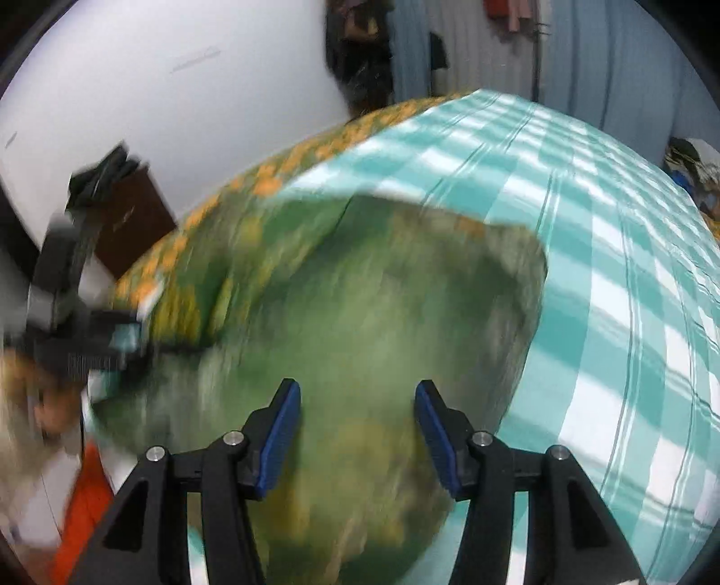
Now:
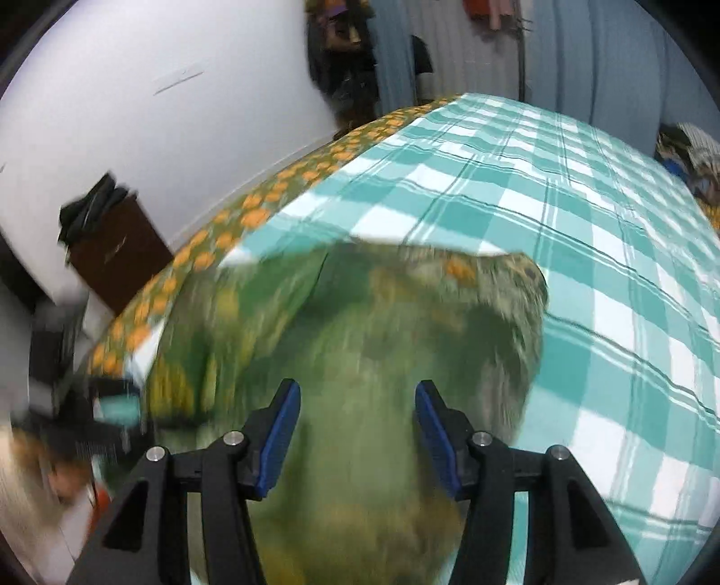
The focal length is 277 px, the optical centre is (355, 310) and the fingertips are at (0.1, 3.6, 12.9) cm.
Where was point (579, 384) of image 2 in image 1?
[577, 351]
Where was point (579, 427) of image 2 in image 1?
[577, 393]
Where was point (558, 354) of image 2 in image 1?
[556, 321]
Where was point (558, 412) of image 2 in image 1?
[557, 377]
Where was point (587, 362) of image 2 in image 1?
[584, 332]
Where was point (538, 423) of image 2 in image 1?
[537, 386]
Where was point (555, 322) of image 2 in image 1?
[554, 292]
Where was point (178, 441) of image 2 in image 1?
[180, 367]
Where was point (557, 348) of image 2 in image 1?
[555, 315]
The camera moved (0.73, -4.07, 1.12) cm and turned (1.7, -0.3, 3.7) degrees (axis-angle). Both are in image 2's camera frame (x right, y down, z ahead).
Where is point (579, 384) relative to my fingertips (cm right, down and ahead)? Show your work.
Same point in image 1: (577, 351)
Lens distortion: too large to triangulate
Estimated depth ≈ 20.4 cm
Right of the camera ≈ 22.6 cm
Down from the camera ≈ 7.5 cm
From the fingertips = (right, down, depth) - fingertips = (22.6, 7.5, 20.4) - (0.1, 3.6, 12.9) = (22.5, 3.9, 7.5) cm
Would closing now pinch that exact spot? no
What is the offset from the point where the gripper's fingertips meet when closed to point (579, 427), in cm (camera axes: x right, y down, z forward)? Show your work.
Same point in image 1: (577, 393)
Lens distortion: too large to triangulate
Estimated depth ≈ 18.0 cm
Right of the camera ≈ 21.3 cm
Down from the camera ≈ 11.2 cm
From the fingertips = (right, down, depth) - fingertips = (21.3, 11.2, 18.0) - (0.1, 3.6, 12.9) = (21.2, 7.6, 5.1) cm
Would closing now pinch that exact spot? no
